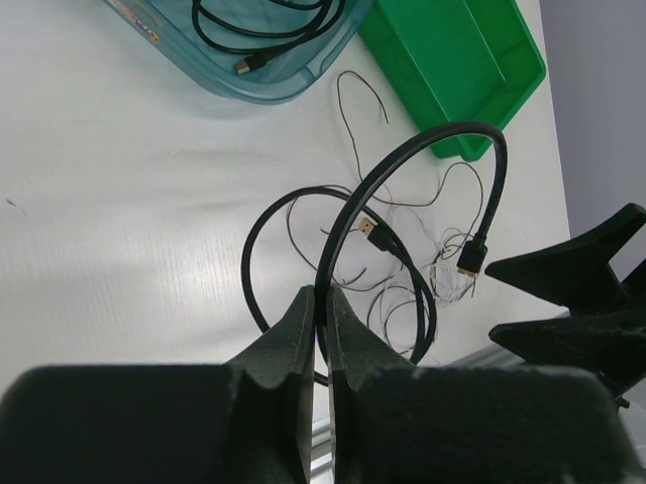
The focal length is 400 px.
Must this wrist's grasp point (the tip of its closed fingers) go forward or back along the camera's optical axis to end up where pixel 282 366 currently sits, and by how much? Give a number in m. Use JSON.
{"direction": "back", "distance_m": 0.074}

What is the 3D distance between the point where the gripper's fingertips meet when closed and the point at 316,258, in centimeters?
30.1

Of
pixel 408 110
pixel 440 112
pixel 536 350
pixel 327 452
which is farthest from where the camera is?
pixel 408 110

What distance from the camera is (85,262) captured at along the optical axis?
0.34 meters

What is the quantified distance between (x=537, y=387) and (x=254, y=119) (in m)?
0.42

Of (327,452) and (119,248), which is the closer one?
(119,248)

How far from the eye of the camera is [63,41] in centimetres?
33.4

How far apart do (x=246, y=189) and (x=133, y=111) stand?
0.410 feet

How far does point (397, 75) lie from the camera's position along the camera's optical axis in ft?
1.62

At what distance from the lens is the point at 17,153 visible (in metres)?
0.32

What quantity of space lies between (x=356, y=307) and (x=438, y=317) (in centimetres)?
13.9

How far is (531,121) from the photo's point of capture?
67.5 cm

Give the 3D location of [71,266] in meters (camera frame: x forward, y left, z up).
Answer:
(0.330, 0.214, -0.016)

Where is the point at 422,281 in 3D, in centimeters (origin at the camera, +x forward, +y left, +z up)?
(53.0, -13.0, -4.5)

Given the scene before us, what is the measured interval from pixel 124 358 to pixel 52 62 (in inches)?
10.25

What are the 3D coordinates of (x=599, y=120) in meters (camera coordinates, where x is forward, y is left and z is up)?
(0.715, -0.500, 0.234)

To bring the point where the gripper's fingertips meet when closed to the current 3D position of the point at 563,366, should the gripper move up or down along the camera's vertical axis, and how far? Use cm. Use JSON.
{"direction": "down", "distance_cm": 6.4}

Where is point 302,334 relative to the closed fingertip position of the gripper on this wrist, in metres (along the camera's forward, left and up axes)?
(-0.054, 0.004, -0.004)

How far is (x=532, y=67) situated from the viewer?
60.0 centimetres

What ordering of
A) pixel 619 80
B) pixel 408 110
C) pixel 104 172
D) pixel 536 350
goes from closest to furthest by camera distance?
1. pixel 536 350
2. pixel 104 172
3. pixel 408 110
4. pixel 619 80

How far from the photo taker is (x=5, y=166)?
31.1cm

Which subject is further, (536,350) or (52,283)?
(52,283)

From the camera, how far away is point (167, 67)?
376mm

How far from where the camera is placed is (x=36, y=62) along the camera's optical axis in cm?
32.4

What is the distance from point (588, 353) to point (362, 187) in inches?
8.67

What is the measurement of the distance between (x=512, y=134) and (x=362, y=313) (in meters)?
0.41

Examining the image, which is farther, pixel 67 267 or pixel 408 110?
pixel 408 110
